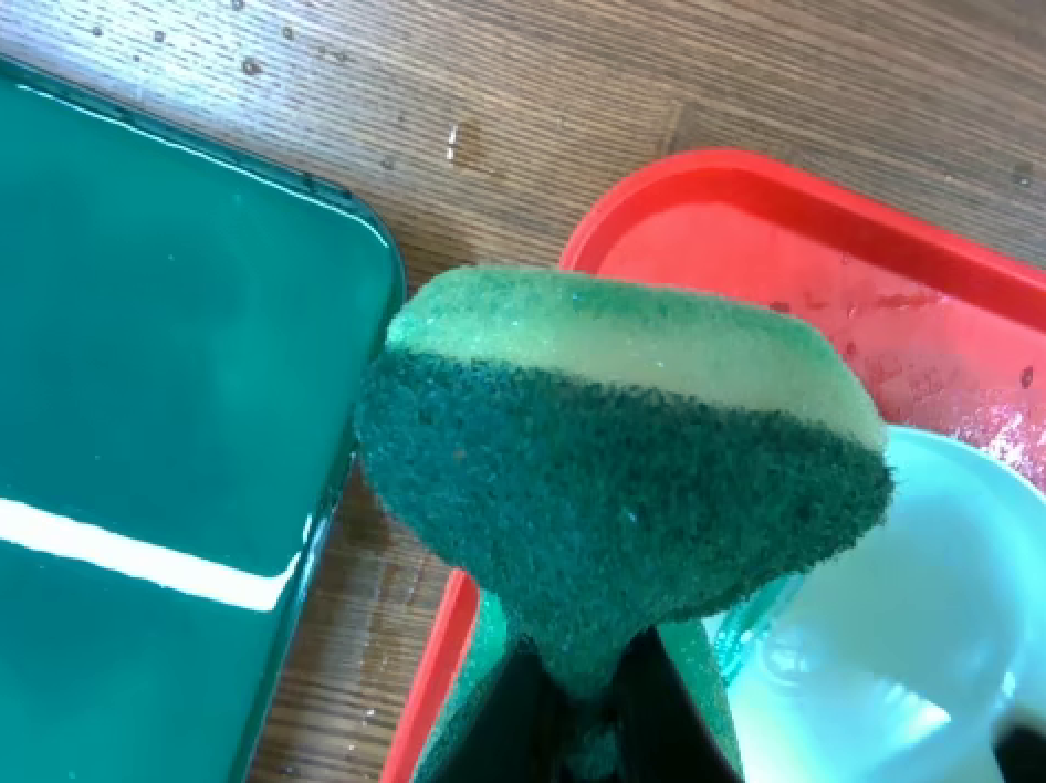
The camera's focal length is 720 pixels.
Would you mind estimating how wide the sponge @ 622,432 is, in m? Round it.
About 0.05 m across.

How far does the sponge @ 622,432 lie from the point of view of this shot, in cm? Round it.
Somewhere near 7 cm.

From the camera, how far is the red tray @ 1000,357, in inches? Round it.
The camera is 10 in from the red tray @ 1000,357.

